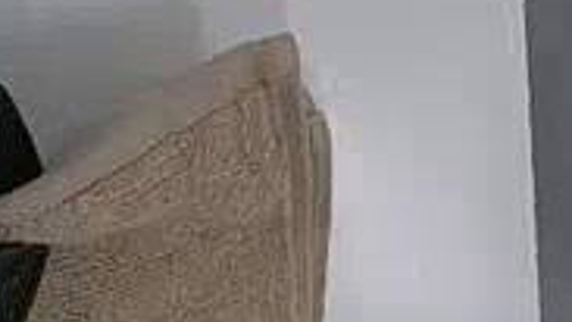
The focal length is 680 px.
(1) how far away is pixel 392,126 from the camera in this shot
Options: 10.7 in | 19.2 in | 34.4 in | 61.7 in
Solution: 10.7 in
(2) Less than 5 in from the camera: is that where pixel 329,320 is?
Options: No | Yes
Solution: No
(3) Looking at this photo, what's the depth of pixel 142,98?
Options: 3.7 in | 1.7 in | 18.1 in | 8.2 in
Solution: 8.2 in
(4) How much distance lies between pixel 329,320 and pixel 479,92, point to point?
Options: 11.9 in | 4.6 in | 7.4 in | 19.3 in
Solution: 4.6 in
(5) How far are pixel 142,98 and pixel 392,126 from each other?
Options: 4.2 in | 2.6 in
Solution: 4.2 in
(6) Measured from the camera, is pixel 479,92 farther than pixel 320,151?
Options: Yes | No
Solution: Yes
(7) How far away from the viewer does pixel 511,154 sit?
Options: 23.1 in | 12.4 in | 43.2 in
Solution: 12.4 in
